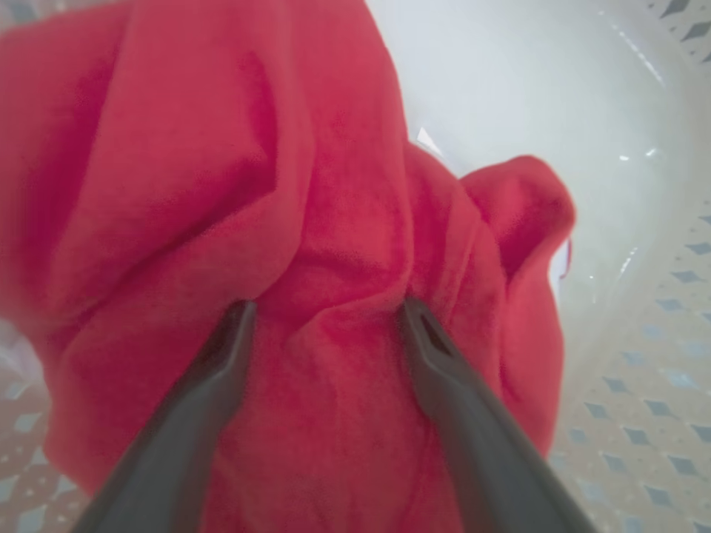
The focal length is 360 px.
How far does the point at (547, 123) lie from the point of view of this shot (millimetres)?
~161 millimetres
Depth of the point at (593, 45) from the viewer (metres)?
~0.143 metres
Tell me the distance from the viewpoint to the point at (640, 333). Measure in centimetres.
~13.2 centimetres
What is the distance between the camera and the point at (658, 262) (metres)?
~0.139 metres
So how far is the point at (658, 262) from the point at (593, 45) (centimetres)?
~8.8 centimetres
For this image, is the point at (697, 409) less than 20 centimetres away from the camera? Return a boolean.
true
